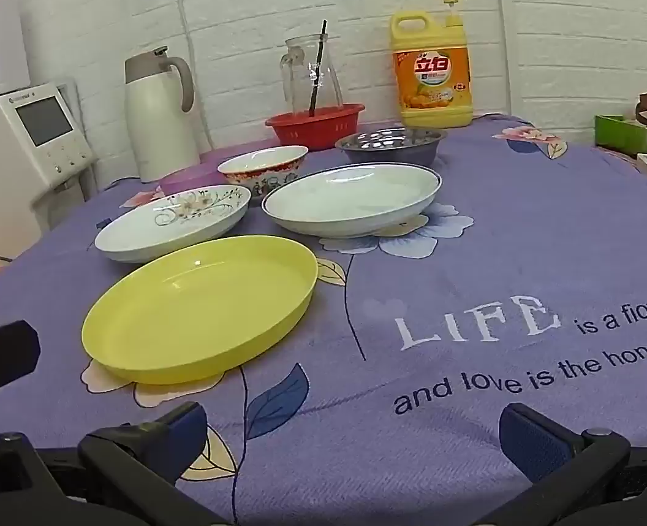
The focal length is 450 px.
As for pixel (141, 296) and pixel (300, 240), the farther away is pixel (300, 240).
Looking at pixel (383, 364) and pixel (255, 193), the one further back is pixel (255, 193).
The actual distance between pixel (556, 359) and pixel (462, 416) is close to 6.6cm.
